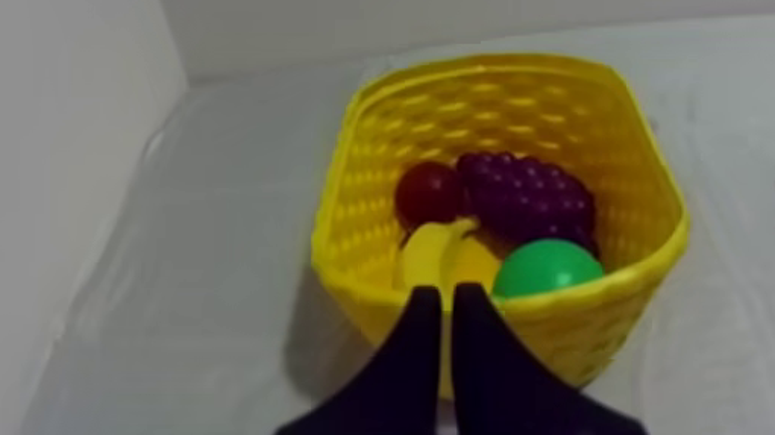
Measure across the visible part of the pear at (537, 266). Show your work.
Real size ≈ 5.5 cm
Endpoints: (497, 273), (593, 257)
Apparent size = sqrt((593 - 497)^2 + (273 - 257)^2) = 97 px
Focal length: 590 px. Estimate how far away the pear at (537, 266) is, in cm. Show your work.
Depth = focal length * real size / apparent size = 590 * 5.5 / 97 = 33.5 cm
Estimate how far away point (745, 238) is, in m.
0.366
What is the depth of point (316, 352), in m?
0.355
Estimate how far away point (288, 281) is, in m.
0.409
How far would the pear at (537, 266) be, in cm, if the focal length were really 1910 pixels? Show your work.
Depth = focal length * real size / apparent size = 1910 * 5.5 / 97 = 108.3 cm
